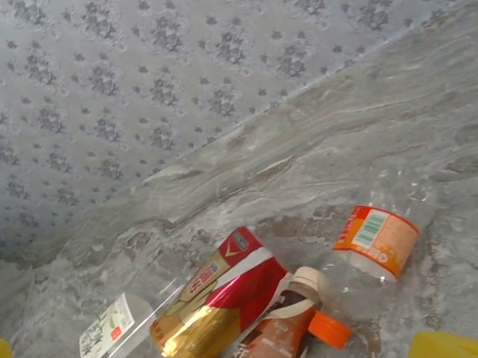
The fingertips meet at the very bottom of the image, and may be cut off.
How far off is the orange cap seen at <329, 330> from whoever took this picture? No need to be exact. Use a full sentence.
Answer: The orange cap seen at <329, 330> appears at a camera distance of 0.31m.
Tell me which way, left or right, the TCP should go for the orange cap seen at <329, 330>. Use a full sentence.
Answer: Measured against the claw, the orange cap seen at <329, 330> lies right.
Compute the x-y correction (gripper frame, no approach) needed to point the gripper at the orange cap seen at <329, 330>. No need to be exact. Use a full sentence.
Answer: To line the gripper up with the orange cap seen at <329, 330> in its own frame, it should move 0.09m right and 0.15m down.
